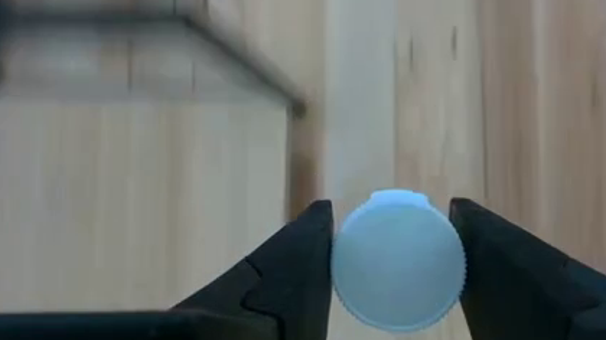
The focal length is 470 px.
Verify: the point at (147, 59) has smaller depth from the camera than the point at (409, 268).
nope

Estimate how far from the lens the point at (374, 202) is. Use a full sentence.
The range from the camera to the point at (374, 202) is 0.093 m.

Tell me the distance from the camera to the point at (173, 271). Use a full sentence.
Relative to the camera, the point at (173, 271) sits at a depth of 0.262 m.

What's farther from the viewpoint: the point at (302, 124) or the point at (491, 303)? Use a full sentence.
Between the point at (302, 124) and the point at (491, 303), the greater distance from the camera belongs to the point at (302, 124).

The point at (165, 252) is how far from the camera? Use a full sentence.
The picture puts the point at (165, 252) at a depth of 0.263 m.

